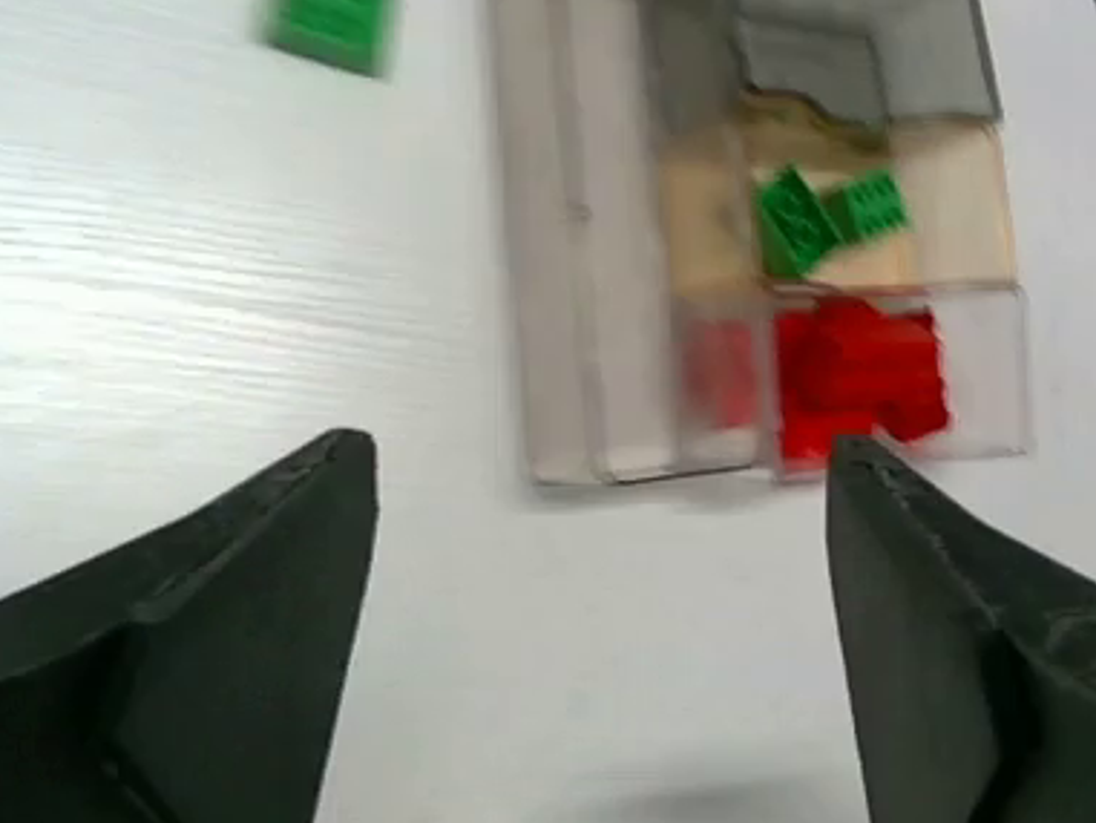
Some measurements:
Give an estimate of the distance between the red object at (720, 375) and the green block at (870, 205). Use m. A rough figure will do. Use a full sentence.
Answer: The estimated distance from the green block at (870, 205) to the red object at (720, 375) is 0.13 m.
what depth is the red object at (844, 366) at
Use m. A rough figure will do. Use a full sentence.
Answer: In this image, the depth of the red object at (844, 366) is roughly 0.50 m.
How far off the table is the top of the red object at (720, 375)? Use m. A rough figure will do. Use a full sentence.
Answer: The top of the red object at (720, 375) is 0.05 m above the table.
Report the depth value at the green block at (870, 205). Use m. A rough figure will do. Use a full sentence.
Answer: In camera coordinates, the green block at (870, 205) has a depth of 0.55 m.
